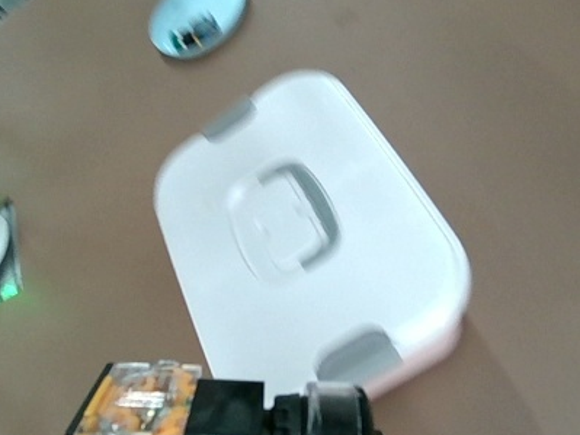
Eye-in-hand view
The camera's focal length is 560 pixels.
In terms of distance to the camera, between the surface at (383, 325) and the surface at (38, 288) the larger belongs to the surface at (38, 288).
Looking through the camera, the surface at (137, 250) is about 31.6 inches away.
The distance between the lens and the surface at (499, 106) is 26.5 inches.
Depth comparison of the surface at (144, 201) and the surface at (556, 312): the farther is the surface at (144, 201).
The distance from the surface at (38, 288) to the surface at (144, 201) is 8.5 inches.
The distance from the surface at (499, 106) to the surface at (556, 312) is 10.1 inches.
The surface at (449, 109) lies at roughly 27.6 inches from the camera.
